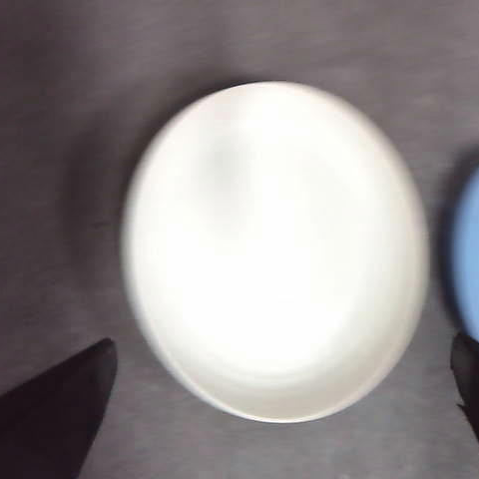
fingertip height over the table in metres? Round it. Around 0.15 meters
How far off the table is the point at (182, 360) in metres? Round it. Around 0.02 meters
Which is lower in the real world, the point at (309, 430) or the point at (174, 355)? The point at (309, 430)
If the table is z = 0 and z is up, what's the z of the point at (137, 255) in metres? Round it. Around 0.02 meters
